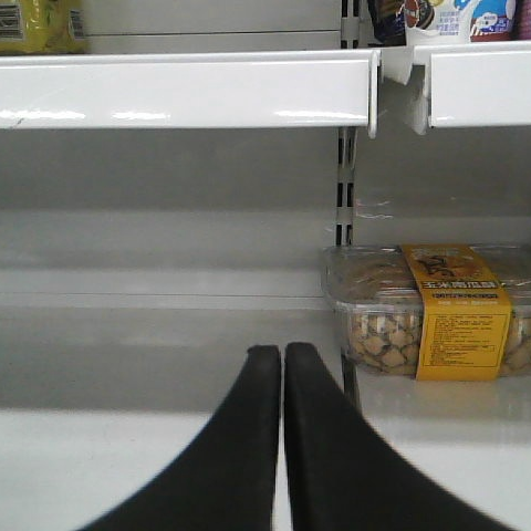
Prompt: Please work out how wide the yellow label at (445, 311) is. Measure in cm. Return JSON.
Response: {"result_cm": 7.3}

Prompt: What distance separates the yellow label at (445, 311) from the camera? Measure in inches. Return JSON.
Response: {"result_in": 18.6}

